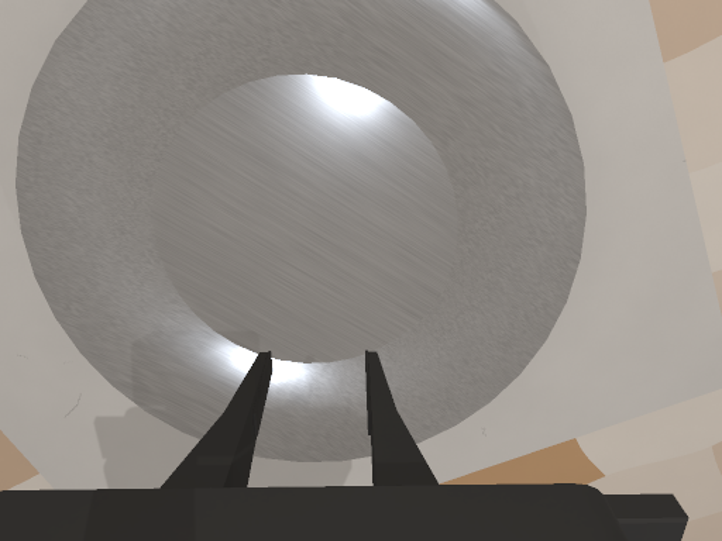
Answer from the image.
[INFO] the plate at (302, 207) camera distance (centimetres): 22.3
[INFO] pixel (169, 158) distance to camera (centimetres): 21.5
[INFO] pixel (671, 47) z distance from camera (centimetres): 20.2
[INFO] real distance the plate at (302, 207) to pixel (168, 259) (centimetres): 6.2
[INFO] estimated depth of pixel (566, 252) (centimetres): 21.7
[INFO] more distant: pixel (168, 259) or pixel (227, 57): pixel (168, 259)
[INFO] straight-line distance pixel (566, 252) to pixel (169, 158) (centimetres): 16.1
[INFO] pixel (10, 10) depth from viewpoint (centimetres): 19.8
